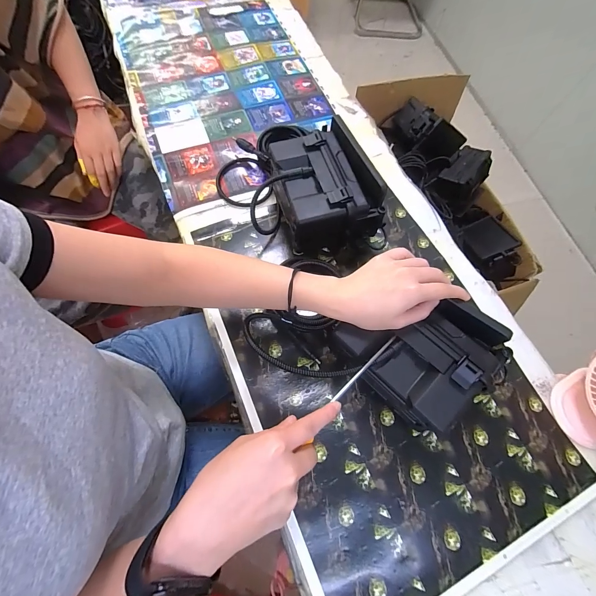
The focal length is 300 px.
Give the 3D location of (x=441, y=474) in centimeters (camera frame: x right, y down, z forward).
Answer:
(18.2, 22.3, 37.9)

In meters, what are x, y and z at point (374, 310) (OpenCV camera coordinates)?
(0.084, 0.014, 0.326)

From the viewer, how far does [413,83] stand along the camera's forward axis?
920mm

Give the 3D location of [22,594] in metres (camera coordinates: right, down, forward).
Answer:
(-0.161, 0.174, 0.175)

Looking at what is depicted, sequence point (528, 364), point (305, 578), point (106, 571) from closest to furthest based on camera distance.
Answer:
1. point (106, 571)
2. point (305, 578)
3. point (528, 364)

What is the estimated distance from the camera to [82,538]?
209 mm

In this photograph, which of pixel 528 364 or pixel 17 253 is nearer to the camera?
pixel 17 253

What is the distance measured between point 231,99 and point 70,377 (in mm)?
603

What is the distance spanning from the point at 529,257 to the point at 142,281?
3.611ft

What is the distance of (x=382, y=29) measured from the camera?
1.976 metres

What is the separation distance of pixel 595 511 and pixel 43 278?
2.185 ft

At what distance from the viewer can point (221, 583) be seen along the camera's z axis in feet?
2.746

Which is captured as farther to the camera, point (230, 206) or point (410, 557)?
point (230, 206)

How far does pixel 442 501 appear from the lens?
0.366 meters

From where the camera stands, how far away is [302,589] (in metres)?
0.330

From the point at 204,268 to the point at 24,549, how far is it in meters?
0.248

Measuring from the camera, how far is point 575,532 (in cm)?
36.4

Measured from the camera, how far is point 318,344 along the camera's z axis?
0.430 meters

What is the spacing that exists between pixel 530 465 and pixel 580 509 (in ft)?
0.233

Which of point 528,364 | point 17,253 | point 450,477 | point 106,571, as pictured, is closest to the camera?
point 17,253

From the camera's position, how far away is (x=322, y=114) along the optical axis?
61.6cm

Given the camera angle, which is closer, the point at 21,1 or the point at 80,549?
the point at 80,549

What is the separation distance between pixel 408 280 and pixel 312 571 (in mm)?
341
